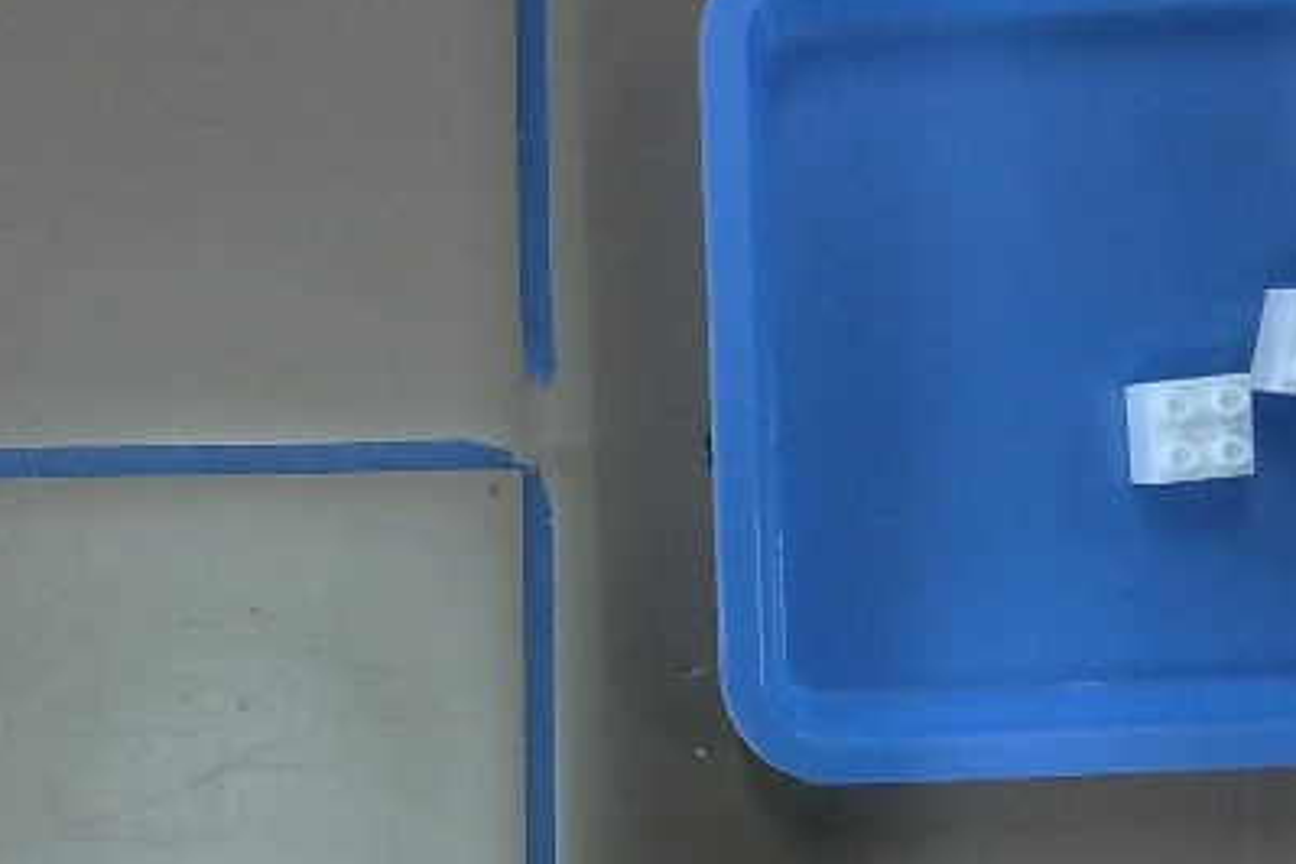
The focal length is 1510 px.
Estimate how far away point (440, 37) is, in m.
0.488
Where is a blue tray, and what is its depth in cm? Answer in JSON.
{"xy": [1021, 151], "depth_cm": 48.5}
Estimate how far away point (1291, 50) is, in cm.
47.8
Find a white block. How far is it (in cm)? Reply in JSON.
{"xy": [1187, 427], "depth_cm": 47.3}
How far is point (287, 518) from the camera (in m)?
0.506
